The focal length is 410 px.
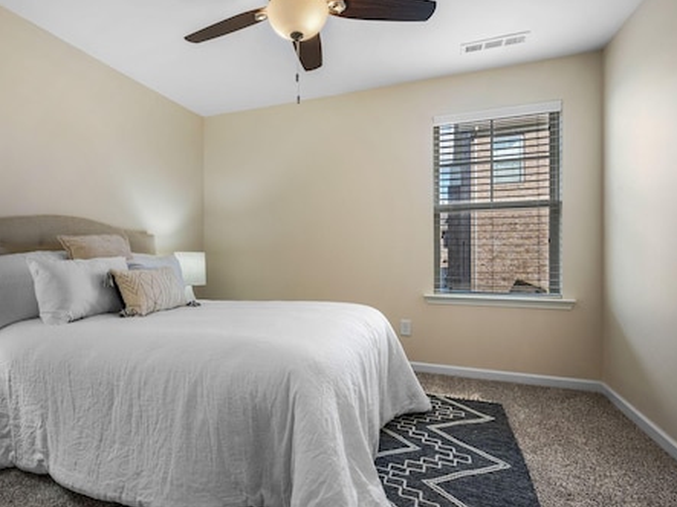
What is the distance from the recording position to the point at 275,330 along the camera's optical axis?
5.92 ft

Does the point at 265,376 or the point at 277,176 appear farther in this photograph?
the point at 277,176

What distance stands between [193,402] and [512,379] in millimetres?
2866

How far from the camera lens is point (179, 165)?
3.93 meters

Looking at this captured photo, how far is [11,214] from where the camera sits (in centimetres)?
228

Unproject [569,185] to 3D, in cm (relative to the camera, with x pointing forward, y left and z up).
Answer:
(343, -172, 52)

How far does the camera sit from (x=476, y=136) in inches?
144

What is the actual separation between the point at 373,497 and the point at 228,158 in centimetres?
361

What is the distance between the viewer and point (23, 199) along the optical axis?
2353 millimetres

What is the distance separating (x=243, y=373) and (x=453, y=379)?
2.54 meters

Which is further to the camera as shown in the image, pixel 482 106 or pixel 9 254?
pixel 482 106

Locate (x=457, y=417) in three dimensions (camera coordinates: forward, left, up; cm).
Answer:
(274, -72, -103)

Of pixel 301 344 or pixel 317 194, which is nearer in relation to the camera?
pixel 301 344

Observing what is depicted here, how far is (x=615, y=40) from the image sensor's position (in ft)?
10.2

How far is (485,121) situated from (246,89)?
2077 mm

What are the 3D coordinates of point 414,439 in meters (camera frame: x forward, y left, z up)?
(2.40, -0.40, -1.04)

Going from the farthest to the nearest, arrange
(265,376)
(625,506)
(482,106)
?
(482,106) > (625,506) > (265,376)

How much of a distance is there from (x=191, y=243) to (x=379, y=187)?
1996mm

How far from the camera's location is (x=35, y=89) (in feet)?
7.99

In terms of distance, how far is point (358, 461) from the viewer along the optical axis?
4.94ft

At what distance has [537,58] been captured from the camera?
343 centimetres

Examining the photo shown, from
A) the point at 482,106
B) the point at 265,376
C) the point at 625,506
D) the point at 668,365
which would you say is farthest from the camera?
the point at 482,106

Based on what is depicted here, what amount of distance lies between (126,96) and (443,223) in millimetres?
2920
